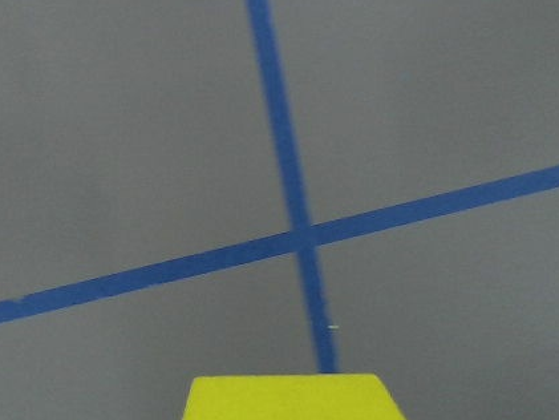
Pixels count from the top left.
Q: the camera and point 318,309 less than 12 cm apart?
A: Nope
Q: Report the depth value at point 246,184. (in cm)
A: Roughly 28.1 cm from the viewpoint.
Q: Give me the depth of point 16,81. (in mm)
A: That's 265 mm.
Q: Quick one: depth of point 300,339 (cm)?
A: 29.2 cm.
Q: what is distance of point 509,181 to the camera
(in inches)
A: Estimated at 11.5 in.
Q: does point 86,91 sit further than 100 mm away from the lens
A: Yep
